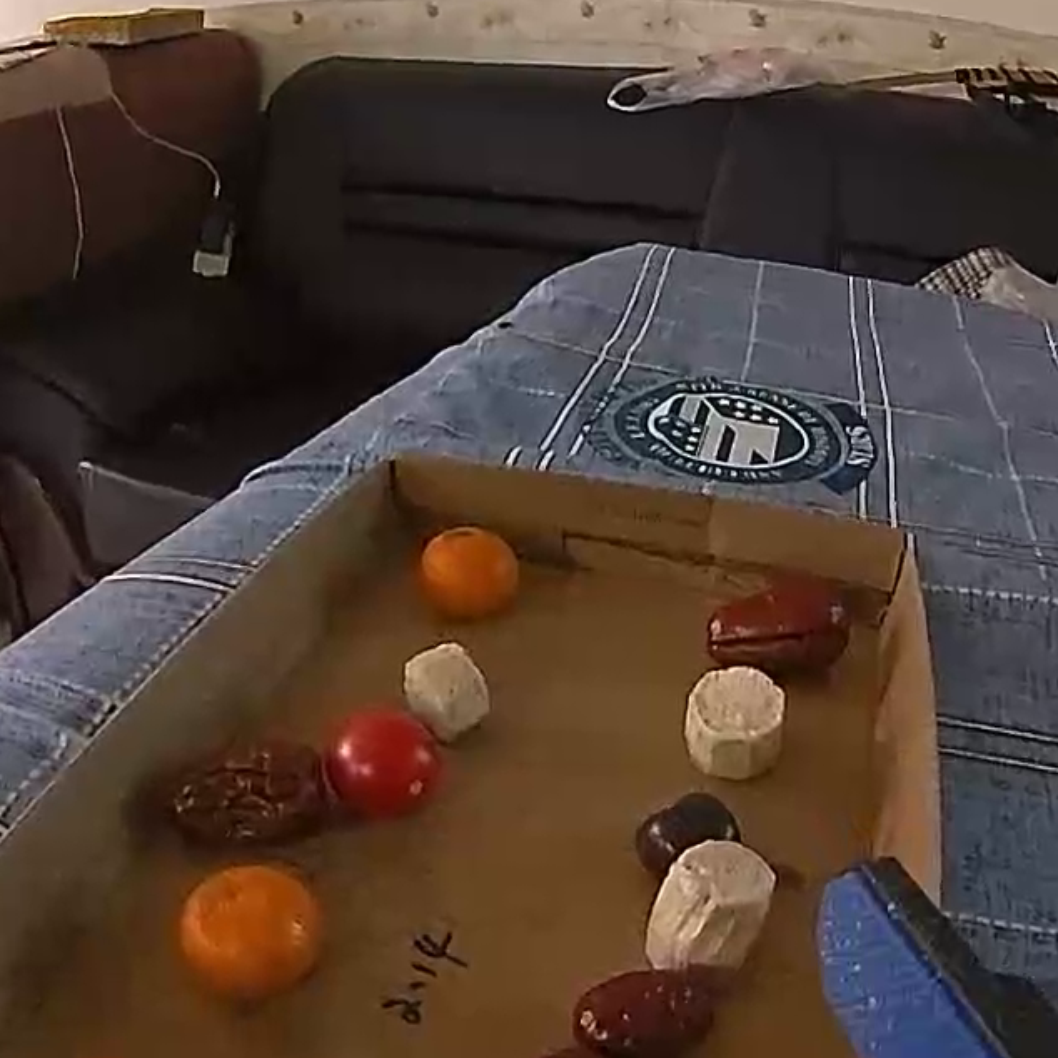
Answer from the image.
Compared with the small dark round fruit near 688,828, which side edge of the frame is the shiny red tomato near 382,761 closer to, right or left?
left

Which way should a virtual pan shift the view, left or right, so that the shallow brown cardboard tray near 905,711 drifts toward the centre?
right

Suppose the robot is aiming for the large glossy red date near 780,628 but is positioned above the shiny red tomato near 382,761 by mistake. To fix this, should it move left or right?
right

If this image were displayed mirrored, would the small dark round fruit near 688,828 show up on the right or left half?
left

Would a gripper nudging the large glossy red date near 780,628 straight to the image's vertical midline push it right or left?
left

